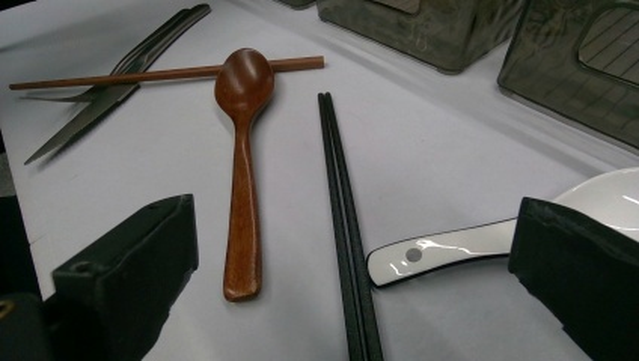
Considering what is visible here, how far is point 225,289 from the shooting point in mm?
137

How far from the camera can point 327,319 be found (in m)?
0.130

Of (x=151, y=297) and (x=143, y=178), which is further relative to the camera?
(x=143, y=178)

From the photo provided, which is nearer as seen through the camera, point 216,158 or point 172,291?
point 172,291

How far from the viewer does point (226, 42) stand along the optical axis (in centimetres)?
29.2

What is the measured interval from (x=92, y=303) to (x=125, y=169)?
172 mm

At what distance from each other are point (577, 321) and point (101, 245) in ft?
0.318

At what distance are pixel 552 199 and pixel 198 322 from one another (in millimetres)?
167

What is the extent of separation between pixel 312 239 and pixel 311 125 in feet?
0.269

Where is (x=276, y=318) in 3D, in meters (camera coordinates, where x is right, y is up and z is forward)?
(-0.017, -0.056, 0.132)

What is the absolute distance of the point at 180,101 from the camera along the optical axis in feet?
0.791

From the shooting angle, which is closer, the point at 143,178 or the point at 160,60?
the point at 143,178

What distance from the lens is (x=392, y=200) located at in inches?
6.40

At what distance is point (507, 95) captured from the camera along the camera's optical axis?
20.3cm

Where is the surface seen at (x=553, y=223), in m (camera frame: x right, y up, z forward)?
(0.053, -0.010, 0.073)

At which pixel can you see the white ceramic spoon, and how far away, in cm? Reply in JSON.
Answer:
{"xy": [452, 244], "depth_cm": 13.1}

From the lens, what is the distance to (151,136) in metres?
0.219

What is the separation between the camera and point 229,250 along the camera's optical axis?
14.9 cm
